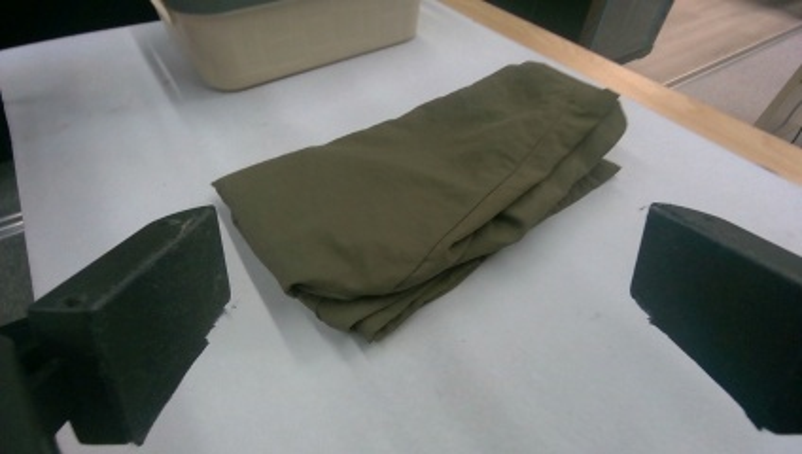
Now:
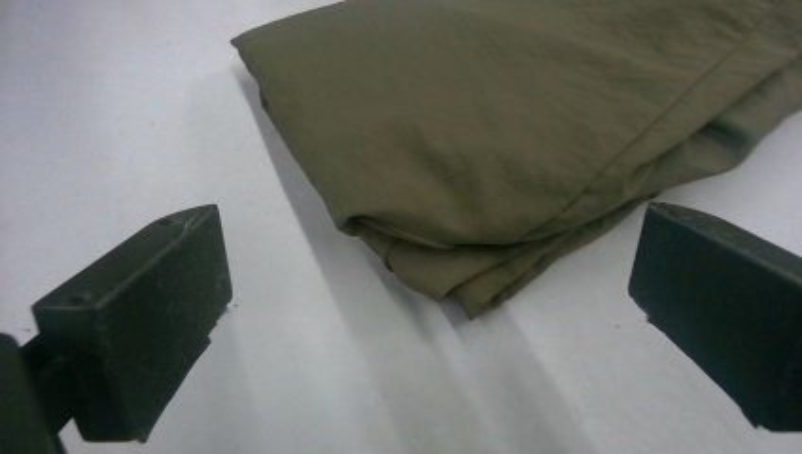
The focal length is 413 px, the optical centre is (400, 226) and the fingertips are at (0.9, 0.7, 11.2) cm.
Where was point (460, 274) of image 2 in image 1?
[359, 314]
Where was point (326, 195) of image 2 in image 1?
[277, 275]
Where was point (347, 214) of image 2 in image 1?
[290, 284]
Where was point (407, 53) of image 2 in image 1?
[325, 186]
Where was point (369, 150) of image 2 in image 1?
[302, 246]
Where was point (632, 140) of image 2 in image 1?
[450, 229]
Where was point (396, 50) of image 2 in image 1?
[318, 184]
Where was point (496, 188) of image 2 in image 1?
[375, 261]
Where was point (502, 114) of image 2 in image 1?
[381, 219]
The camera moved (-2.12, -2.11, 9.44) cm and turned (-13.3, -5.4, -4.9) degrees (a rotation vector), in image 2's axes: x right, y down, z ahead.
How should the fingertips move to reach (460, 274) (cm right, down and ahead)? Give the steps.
In image 1: (359, 314)
Lens distortion: small
Without the rotation = (359, 314) rotated by (13.3, 5.4, 4.9) degrees = (396, 215)
Disparity in x = 396 - 460 = -64 px
Pixels from centre = 396 - 400 = -4 px
Depth = (focal length * move right - pixels from centre * move ahead) / disparity = (413 * (-2.12) - (-4) * 9.44) / (-64) = (-875.56 - (-37.76)) / (-64) = -837.8 / (-64) = 13.1 cm
Right of the camera = (x - centre x) * depth / focal length = (460 - 400) * 13.1 / 413 = 1.9 cm
Down from the camera = (y - centre y) * depth / focal length = (274 - 226) * 13.1 / 413 = 1.5 cm
Offset = (right, down, depth) - fingertips = (1.9, 1.5, 13.1) - (0.9, 0.7, 11.2) = (1.0, 0.8, 1.9) cm
Between the fingers? no
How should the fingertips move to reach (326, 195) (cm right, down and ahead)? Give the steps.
In image 1: (277, 275)
Lens distortion: small
Without the rotation = (277, 275) rotated by (13.3, 5.4, 4.9) degrees = (319, 170)
Disparity in y = 170 - 195 = -25 px
Pixels from centre = 170 - 226 = -56 px
Depth = (focal length * move down - pixels from centre * move ahead) / disparity = (413 * (-2.11) - (-56) * 9.44) / (-25) = (-871.43 - (-528.64)) / (-25) = -342.79 / (-25) = 13.7 cm
Right of the camera = (x - centre x) * depth / focal length = (326 - 400) * 13.7 / 413 = -2.5 cm
Down from the camera = (y - centre y) * depth / focal length = (195 - 226) * 13.7 / 413 = -1.0 cm
Offset = (right, down, depth) - fingertips = (-2.5, -1.0, 13.7) - (0.9, 0.7, 11.2) = (-3.4, -1.7, 2.5) cm
Between the fingers? no
